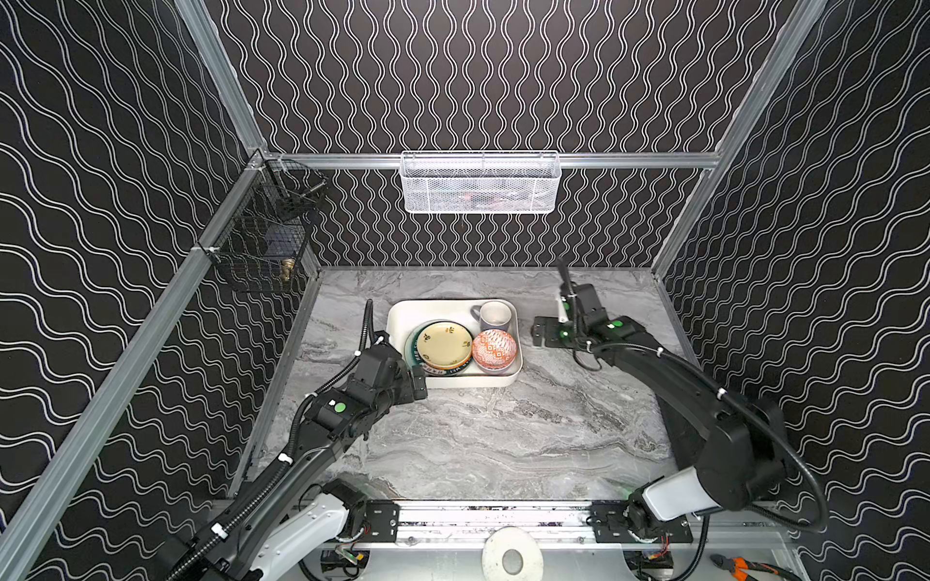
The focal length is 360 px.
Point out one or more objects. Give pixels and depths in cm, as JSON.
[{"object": "orange handled pliers", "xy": [739, 567], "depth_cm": 70.1}, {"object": "white tape roll", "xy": [498, 541], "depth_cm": 73.4}, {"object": "black wire basket", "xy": [259, 246], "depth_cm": 95.6}]
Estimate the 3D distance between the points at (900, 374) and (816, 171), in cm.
38.8
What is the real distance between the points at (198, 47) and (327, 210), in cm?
44.4
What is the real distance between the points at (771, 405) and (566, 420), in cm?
50.1
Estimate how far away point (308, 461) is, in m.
0.48
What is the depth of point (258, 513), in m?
0.43
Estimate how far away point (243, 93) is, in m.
0.84
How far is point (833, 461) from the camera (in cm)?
64.8
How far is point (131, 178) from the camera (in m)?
0.58
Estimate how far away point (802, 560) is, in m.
0.72
